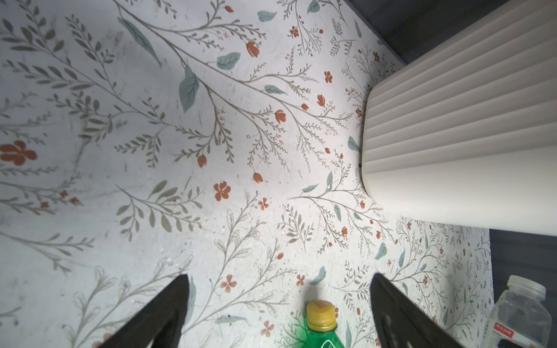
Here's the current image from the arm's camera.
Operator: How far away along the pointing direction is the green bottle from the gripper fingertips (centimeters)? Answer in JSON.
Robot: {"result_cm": 6.2}
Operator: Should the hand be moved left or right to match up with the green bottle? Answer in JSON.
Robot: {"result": "right"}
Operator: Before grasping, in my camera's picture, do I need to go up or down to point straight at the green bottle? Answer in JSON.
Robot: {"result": "down"}
